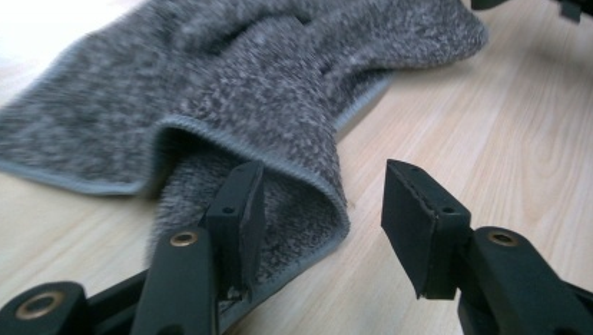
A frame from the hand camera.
The depth gap between the spot at 80,70 and the farther spot at 573,19 is 18.7 centimetres.
The image puts the spot at 483,175 at a depth of 17.8 centimetres.
The direct distance between the spot at 80,70 and the spot at 573,19 works out to 46.6 centimetres.
Taking the spot at 281,206 as the reference, the spot at 386,90 is farther away by 9.8 centimetres.
In the real scene, the spot at 446,68 and the spot at 281,206 are separated by 19.6 centimetres, point to point.
Comparing the spot at 446,68 and the spot at 358,168, the smaller distance from the camera belongs to the spot at 358,168.
